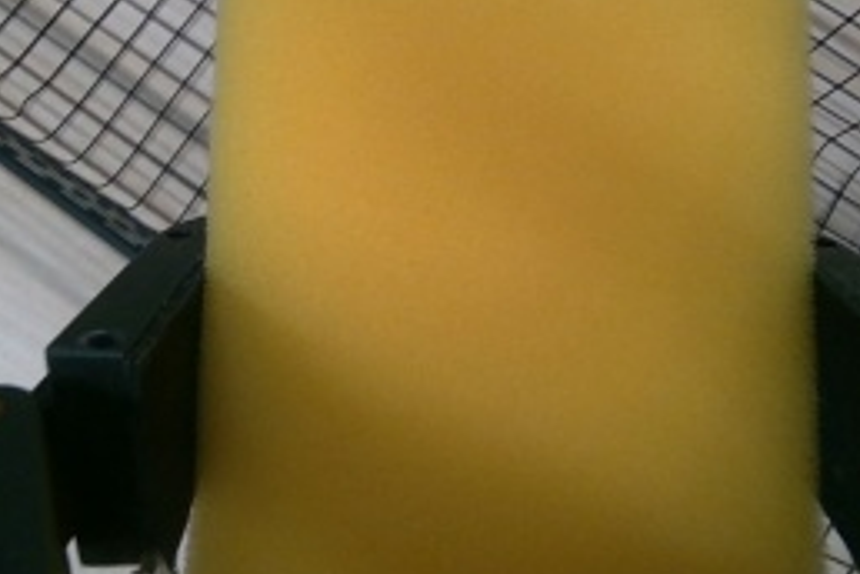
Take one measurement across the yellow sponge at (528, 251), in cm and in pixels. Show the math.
Real size ≈ 6.6 cm
Opposite edges: (208, 251), (811, 251)
Size in the image = 811 - 208 = 603 px
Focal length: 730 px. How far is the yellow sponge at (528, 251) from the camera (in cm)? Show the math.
Depth = focal length · real size / size in the image = 730 · 6.6 / 603 = 8.0 cm
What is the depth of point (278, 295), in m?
0.077
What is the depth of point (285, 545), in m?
0.076
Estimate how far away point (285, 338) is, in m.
0.077
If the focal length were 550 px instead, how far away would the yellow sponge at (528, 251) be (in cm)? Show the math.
Depth = focal length · real size / size in the image = 550 · 6.6 / 603 = 6.0 cm
